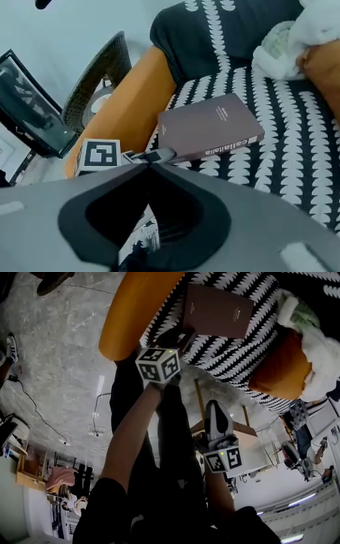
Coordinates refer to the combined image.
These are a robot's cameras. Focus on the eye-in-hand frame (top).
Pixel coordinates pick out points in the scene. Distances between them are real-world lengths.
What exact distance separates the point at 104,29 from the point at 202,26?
53.6cm

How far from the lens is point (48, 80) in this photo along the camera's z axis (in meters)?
1.25

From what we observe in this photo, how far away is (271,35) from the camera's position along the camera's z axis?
0.30 m

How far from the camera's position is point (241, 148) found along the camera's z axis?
31.3 cm

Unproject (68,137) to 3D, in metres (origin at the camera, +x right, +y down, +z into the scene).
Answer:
(-1.041, 0.068, 1.285)

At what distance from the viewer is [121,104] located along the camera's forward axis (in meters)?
0.36

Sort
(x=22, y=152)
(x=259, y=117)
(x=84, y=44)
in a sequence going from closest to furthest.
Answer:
1. (x=259, y=117)
2. (x=84, y=44)
3. (x=22, y=152)

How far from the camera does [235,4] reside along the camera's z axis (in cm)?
30.6

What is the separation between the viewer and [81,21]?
530mm

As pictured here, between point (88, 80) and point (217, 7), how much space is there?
490 millimetres

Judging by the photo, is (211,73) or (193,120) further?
(211,73)

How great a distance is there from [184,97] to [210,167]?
10.37 inches

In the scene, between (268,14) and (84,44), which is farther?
(84,44)

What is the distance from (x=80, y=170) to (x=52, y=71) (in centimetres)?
153.5

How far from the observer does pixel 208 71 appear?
508 millimetres

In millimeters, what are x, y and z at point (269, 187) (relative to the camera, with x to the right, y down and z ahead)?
(184, 103, 250)

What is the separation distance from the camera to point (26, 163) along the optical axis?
1.42m

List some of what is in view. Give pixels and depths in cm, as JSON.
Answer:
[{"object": "book", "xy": [209, 128], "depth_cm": 34.5}, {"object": "monitor", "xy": [21, 101], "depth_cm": 80.3}, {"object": "wicker chair", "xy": [97, 79], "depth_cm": 39.6}]
